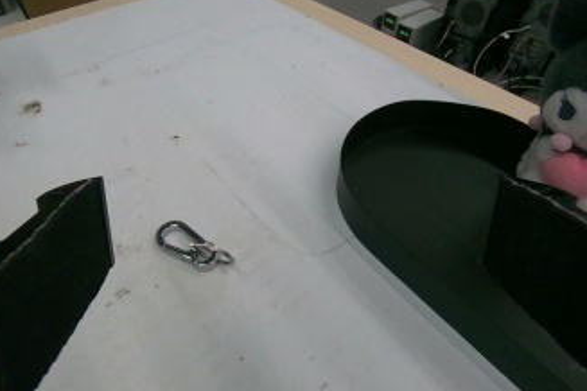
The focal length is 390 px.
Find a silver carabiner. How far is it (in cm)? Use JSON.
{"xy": [203, 255], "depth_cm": 25.2}
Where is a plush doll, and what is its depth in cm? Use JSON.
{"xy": [577, 160], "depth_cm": 20.1}
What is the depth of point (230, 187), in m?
0.295
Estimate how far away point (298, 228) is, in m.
0.267
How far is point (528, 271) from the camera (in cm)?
7.8
